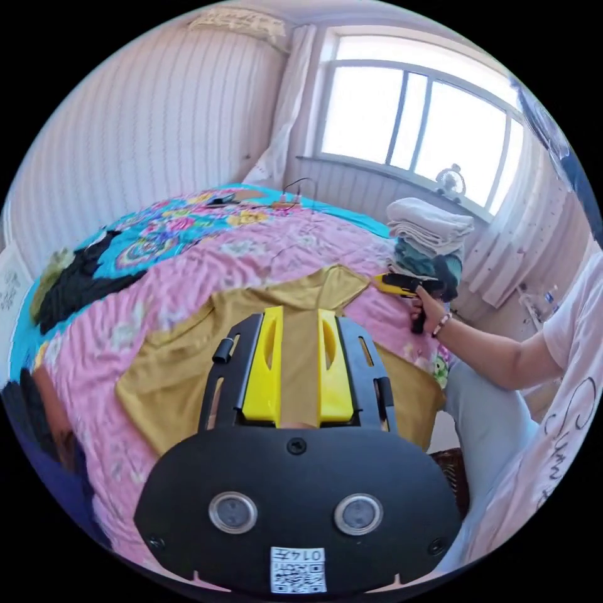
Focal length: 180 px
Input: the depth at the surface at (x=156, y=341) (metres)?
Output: approx. 0.312 metres
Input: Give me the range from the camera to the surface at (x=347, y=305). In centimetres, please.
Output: approx. 47.5 centimetres
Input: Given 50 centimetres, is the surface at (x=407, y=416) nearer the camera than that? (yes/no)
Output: yes
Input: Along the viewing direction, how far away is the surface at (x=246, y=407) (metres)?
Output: approx. 0.062 metres
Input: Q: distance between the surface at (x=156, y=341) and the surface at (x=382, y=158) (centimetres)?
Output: approx. 231.8 centimetres
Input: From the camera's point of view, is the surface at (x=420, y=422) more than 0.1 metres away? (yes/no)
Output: yes
